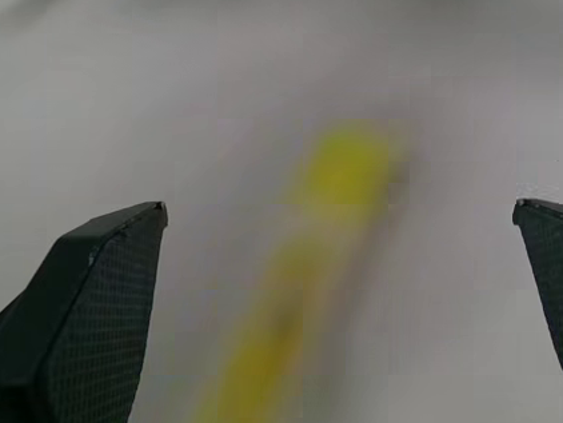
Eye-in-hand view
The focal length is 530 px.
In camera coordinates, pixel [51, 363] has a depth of 60 mm.
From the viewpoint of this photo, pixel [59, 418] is 61 mm away.
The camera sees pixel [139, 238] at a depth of 90 mm.
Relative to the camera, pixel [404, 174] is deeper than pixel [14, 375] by 105 mm.
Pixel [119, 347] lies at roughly 78 mm from the camera.
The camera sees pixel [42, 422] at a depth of 59 mm.
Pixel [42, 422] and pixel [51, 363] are 6 mm apart.
